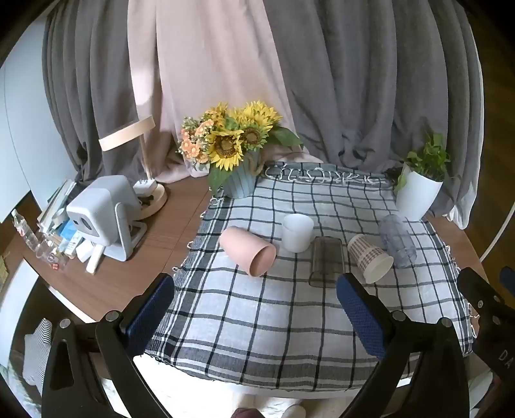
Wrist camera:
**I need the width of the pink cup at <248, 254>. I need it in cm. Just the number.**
6.8

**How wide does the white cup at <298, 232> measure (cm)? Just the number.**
6.4

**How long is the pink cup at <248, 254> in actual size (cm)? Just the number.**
12.3

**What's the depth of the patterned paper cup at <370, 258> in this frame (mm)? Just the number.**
324

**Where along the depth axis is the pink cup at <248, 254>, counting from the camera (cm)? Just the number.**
35.0

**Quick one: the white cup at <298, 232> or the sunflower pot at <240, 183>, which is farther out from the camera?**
sunflower pot

